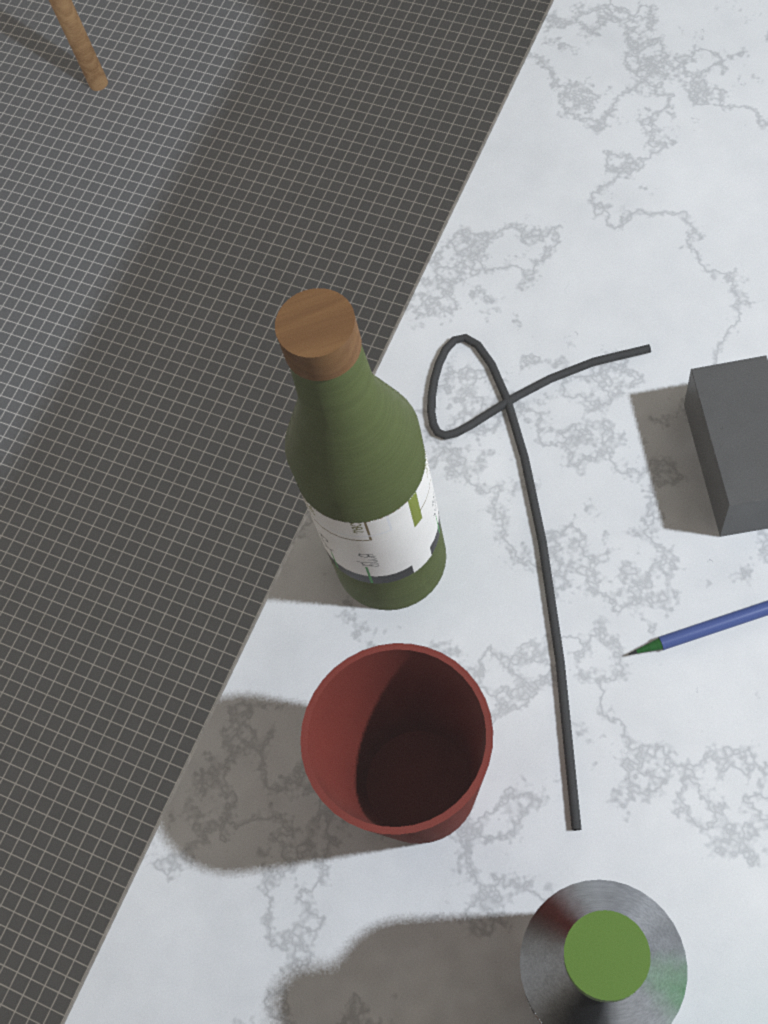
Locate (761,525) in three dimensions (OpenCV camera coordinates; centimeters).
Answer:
(19.4, 0.7, 64.3)

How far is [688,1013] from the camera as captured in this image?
22.04 inches

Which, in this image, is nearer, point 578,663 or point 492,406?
point 578,663

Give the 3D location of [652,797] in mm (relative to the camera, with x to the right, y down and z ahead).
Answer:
(129, 137, 600)

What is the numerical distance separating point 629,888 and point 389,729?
16.3cm

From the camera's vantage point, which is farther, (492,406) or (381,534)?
(492,406)

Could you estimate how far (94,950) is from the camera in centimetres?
131.2

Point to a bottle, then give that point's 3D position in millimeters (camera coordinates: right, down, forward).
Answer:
(602, 958), at (76, 156, 437)

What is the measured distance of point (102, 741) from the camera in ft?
4.61

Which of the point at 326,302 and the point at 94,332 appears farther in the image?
the point at 94,332

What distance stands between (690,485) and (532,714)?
151 millimetres

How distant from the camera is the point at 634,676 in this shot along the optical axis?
62.6 centimetres

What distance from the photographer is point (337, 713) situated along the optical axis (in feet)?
1.85

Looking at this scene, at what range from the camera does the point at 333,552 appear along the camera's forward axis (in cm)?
60.3

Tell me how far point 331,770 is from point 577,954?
0.516 feet

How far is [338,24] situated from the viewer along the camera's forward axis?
1.80m

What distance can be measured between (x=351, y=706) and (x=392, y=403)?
145 millimetres

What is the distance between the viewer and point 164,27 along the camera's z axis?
6.058 ft
